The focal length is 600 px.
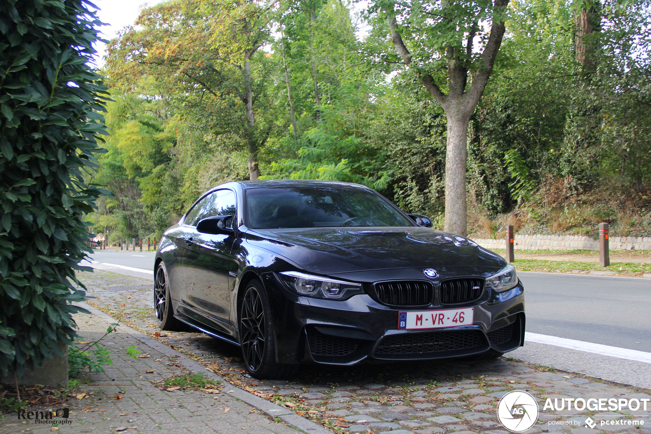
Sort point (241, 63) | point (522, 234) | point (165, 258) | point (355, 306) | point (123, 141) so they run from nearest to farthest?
point (355, 306) → point (165, 258) → point (522, 234) → point (241, 63) → point (123, 141)

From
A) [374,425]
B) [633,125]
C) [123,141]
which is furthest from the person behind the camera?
[123,141]

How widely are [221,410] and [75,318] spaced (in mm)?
4064

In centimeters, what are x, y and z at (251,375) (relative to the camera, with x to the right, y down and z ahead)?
(-58, 123, 465)

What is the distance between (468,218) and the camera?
24.4 m

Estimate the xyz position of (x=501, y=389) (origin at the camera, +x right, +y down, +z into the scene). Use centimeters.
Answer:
(121, 118, 411)

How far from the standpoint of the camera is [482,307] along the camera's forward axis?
434 centimetres

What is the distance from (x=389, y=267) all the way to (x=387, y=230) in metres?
1.07

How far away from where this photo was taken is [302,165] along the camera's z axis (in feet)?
83.2

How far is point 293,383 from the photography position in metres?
4.43

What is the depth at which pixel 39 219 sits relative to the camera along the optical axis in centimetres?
346

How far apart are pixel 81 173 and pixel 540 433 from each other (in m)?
3.07

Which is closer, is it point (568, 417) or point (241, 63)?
point (568, 417)

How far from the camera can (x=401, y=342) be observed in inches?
163

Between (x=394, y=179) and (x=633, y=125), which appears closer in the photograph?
(x=633, y=125)

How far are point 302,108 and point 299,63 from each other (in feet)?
19.1

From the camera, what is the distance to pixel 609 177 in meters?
19.3

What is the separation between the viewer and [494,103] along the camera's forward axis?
75.0 feet

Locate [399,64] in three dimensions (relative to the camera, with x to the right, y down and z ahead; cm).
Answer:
(235, -485, 1912)

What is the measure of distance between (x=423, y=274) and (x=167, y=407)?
1.90 metres

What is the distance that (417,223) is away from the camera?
597 centimetres

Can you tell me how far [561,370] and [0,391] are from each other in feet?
13.0

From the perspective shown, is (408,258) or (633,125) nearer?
(408,258)
